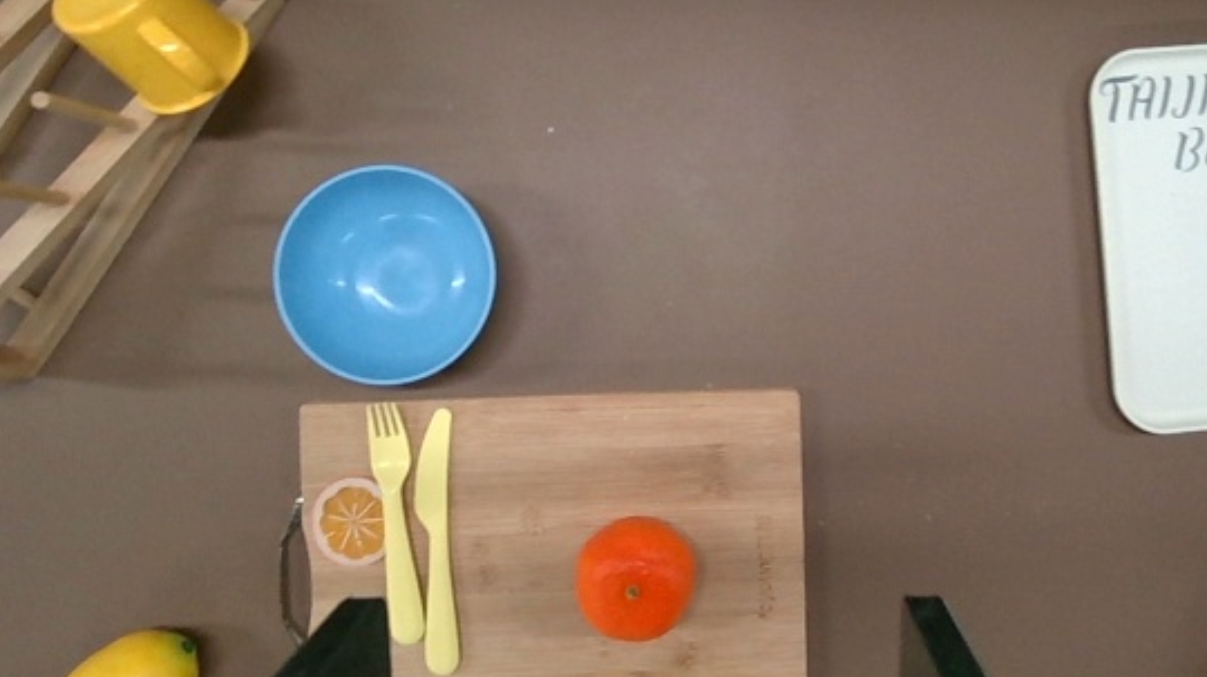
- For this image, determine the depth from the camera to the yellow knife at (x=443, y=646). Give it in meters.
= 0.561
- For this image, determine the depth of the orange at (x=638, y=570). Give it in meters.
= 0.517
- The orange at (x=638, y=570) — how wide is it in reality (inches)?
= 2.9
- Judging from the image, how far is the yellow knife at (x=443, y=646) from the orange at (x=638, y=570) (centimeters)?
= 15.2
